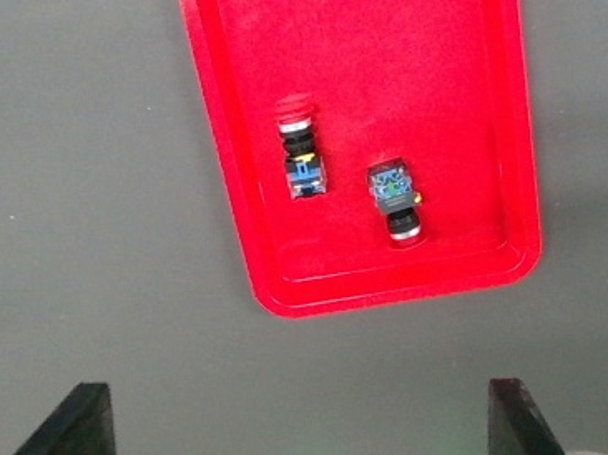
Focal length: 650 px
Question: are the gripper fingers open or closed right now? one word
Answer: Open

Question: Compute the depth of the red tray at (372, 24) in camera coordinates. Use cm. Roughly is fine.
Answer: About 53 cm.

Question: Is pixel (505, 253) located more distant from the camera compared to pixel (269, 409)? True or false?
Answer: false

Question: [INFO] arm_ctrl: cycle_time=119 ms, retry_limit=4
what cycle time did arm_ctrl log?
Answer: 119 ms

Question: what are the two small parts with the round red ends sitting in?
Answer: in a red tray

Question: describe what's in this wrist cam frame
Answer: A red tray on a grey surface holds two small push-button-like parts with red, black and blue sections, and two dark gripper fingers show at the bottom edge.

